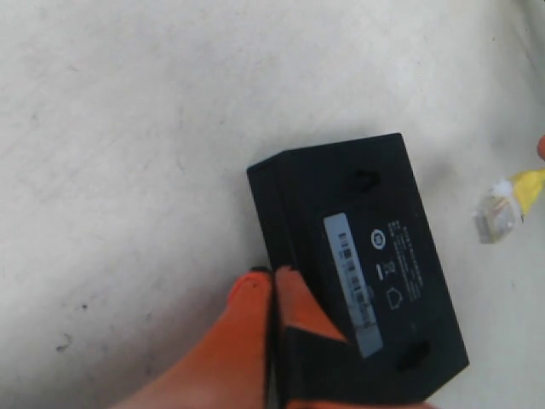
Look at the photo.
**Question:** What's the 3D distance the spot at (337, 137) to the spot at (427, 394)? Answer in a sentence.
**Answer:** The segment joining the spot at (337, 137) and the spot at (427, 394) has a length of 8.7 centimeters.

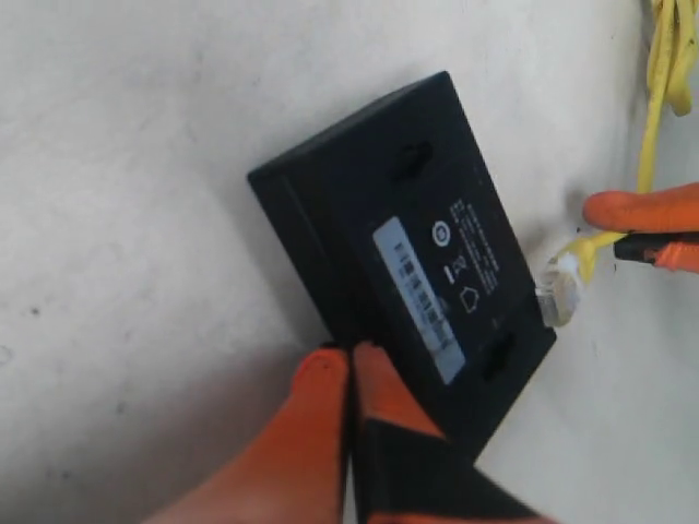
**Question:** What's the 3D distance the spot at (350, 297) to the spot at (619, 295)? Answer in a sentence.
**Answer:** The segment joining the spot at (350, 297) and the spot at (619, 295) has a length of 16.7 centimeters.

